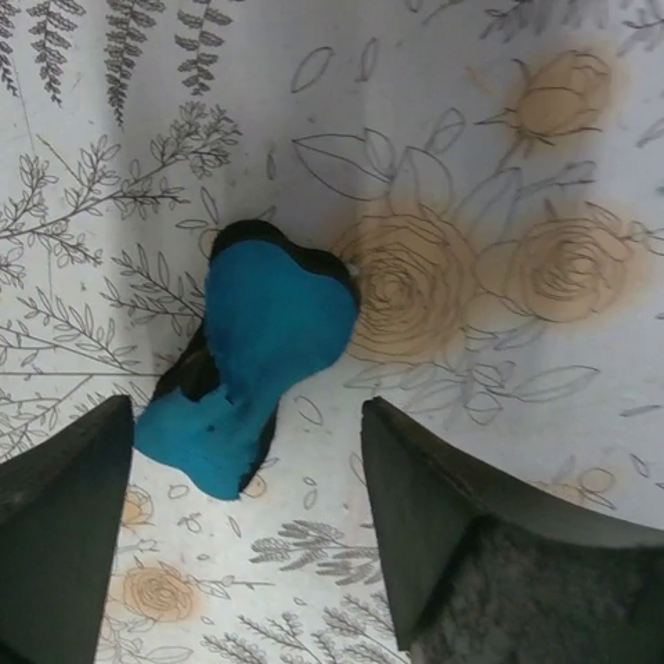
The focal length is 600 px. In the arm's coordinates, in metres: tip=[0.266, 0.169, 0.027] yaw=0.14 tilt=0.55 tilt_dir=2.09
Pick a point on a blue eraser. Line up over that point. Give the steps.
Blue eraser: at (266, 318)
Spot straight below the gripper: (246, 407)
Gap right in the image: about 0.005 m
Gap up in the image: about 0.022 m
Image right, in the arm's axes = (cos(yaw), sin(yaw)) = (cos(0.14), sin(0.14)) = (0.990, 0.140)
Image up, in the arm's axes = (-sin(yaw), cos(yaw)) = (-0.140, 0.990)
Move = gap right * image right + gap up * image up = 0.005 * (0.990, 0.140) + 0.022 * (-0.140, 0.990) = (0.002, 0.022) m
New position = tip + move = (0.266, 0.169) + (0.002, 0.022) = (0.268, 0.191) m
Length of the move = sqrt(0.002^2 + 0.022^2) = 0.022 m
Lined up already (within 0.02 m)? 0.022 >= 0.02, so no
